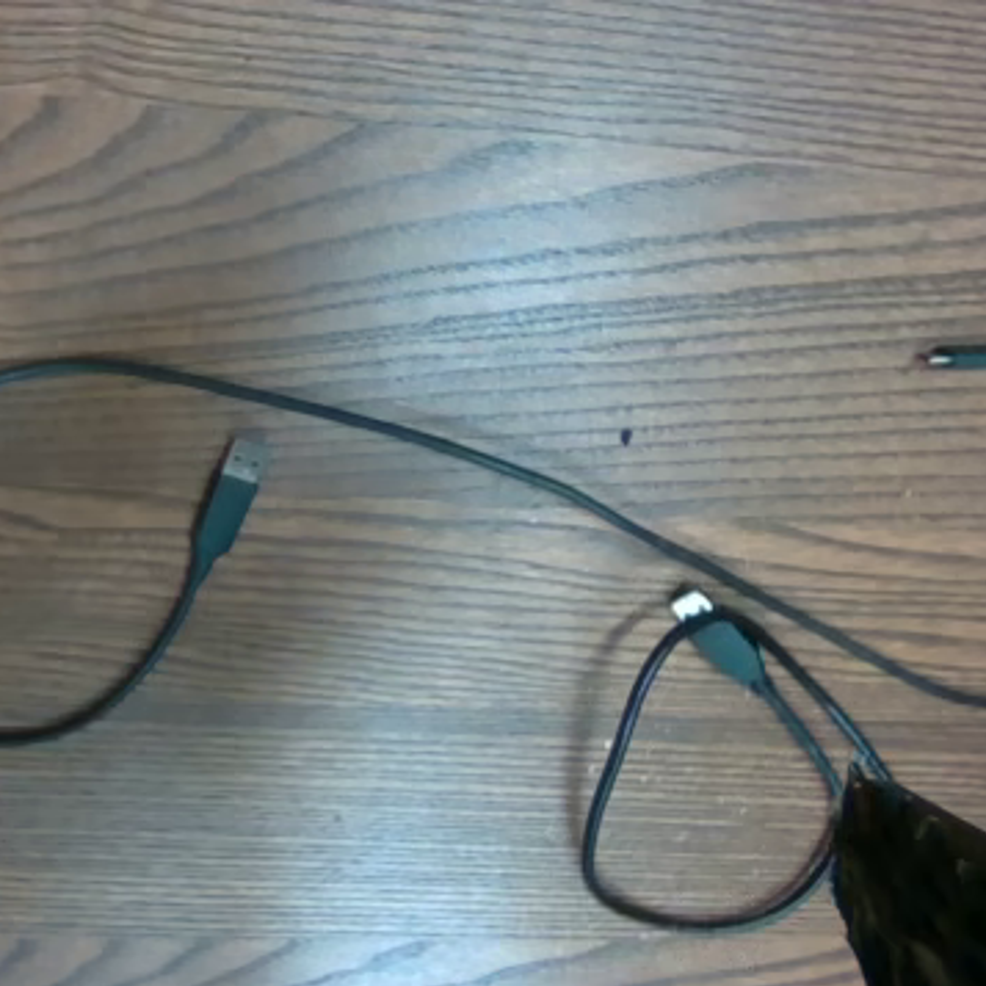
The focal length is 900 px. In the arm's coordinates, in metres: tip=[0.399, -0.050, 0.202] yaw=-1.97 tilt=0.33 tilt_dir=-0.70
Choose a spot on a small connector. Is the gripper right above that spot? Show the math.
Small connector: pixel (733, 653)
Where the gripper would land: (349, 510)
Gap right in the image ~ 0.136 m
Gap up in the image ~ -0.052 m
Image right, in the arm's axes = (cos(yaw), sin(yaw)) = (cos(-1.97), sin(-1.97)) = (-0.389, -0.921)
Image up, in the arm's axes = (-sin(yaw), cos(yaw)) = (0.921, -0.389)
Move = gap right * image right + gap up * image up = 0.136 * (-0.389, -0.921) + (-0.052) * (0.921, -0.389) = (-0.101, -0.105) m
Goal = tip + move = (0.399, -0.050) + (-0.101, -0.105) = (0.298, -0.155) m
Distance to move = sqrt((-0.101)**2 + (-0.105)**2) = 0.146 m
Lined up (within 0.02 m)? 0.146 >= 0.02, so no
